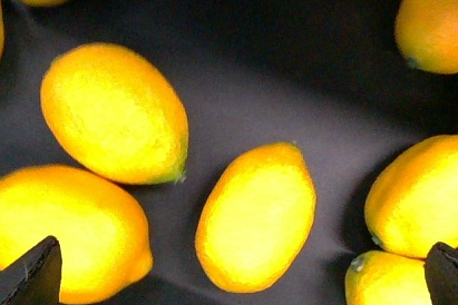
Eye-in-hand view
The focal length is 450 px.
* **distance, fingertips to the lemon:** 11 centimeters
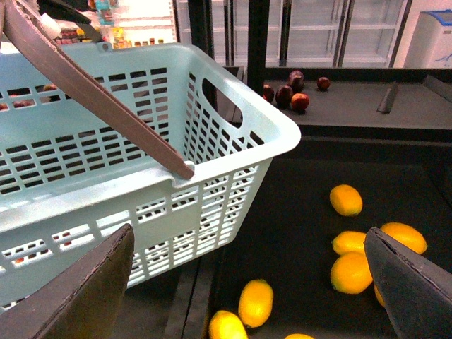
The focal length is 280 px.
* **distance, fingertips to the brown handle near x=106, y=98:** 11 centimeters
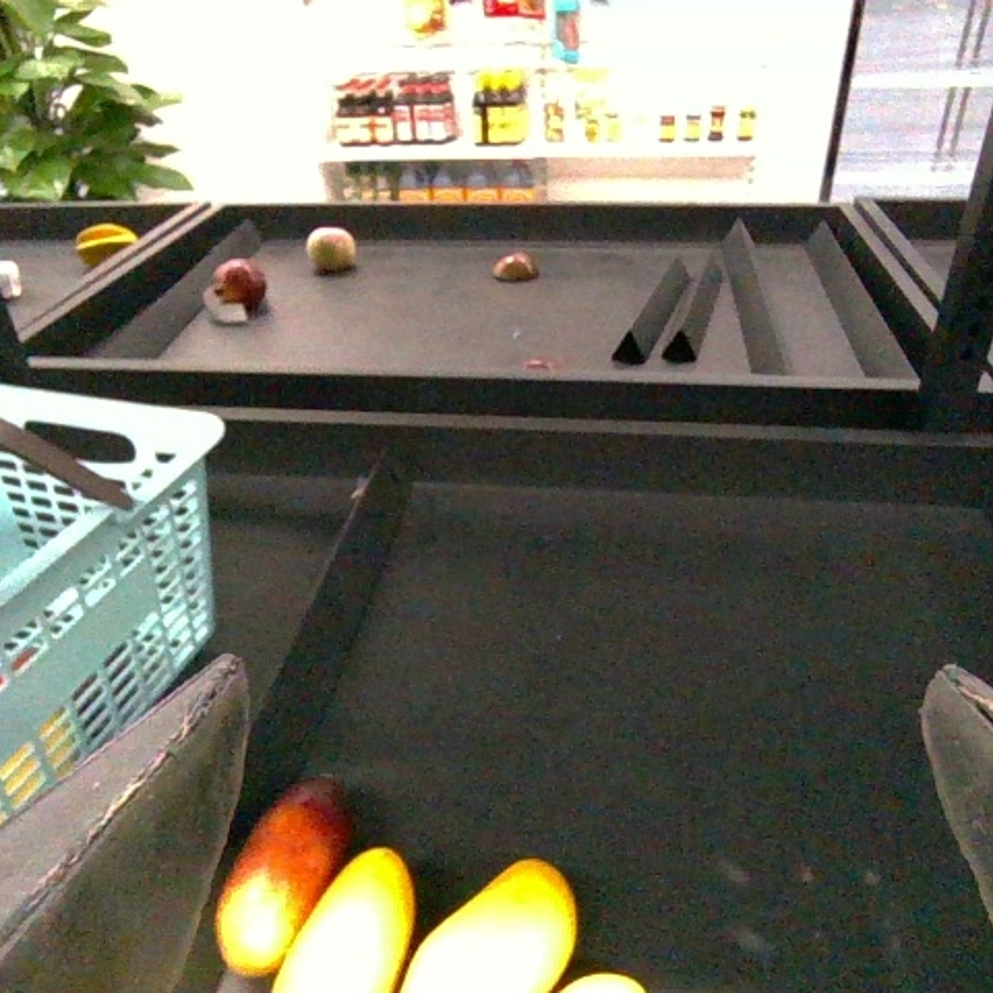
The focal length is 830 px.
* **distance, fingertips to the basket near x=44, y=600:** 43 centimeters
